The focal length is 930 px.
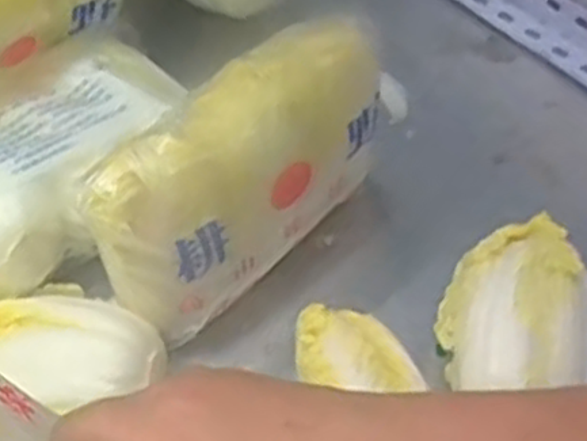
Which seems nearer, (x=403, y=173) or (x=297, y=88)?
(x=297, y=88)

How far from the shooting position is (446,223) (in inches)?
23.86

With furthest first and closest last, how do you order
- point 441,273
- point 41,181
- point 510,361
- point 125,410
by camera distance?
point 441,273 > point 41,181 > point 510,361 > point 125,410

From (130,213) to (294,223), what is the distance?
0.380 ft

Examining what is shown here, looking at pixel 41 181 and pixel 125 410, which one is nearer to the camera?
pixel 125 410

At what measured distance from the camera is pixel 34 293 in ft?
1.77

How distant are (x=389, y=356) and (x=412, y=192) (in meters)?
0.15

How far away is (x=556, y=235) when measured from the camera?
53.3 centimetres

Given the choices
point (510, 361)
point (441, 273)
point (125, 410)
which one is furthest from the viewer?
point (441, 273)

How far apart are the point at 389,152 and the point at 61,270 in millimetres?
231

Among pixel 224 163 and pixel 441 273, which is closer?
pixel 224 163

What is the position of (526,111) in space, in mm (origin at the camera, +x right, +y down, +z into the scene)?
(161, -75, 655)

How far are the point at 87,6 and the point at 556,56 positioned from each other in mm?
329

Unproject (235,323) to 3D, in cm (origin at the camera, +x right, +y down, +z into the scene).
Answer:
(-3.6, 6.4, 57.6)

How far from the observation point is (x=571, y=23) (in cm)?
67.5

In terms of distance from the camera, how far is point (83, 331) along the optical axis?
503mm

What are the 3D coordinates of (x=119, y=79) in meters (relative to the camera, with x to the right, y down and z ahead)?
(-0.111, -0.090, 0.590)

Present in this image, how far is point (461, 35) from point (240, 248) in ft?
0.91

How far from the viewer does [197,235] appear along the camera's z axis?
19.18 inches

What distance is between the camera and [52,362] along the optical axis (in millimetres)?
494

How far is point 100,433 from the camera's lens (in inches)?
11.46

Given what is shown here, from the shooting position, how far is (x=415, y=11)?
2.294ft

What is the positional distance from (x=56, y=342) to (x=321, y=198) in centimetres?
17.6
